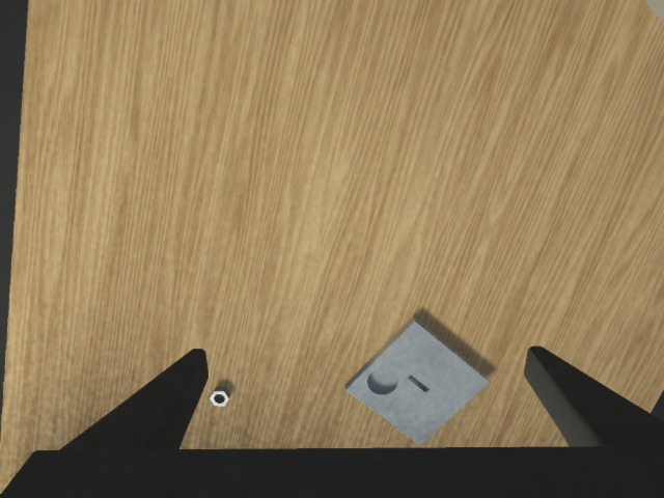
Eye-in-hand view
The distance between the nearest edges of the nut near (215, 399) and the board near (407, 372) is 4 in.
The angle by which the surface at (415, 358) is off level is 0°.
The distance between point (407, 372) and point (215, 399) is 7 in.
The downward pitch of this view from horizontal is 73°.
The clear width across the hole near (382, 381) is 1 in.
